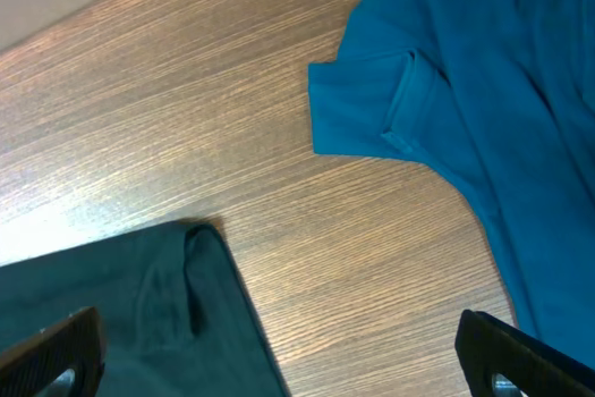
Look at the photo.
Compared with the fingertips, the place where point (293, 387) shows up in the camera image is lower.
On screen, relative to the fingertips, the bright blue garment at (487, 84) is higher.
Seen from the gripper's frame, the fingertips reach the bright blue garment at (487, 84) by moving 16.1 cm to the right, 2.7 cm up and 23.8 cm forward.
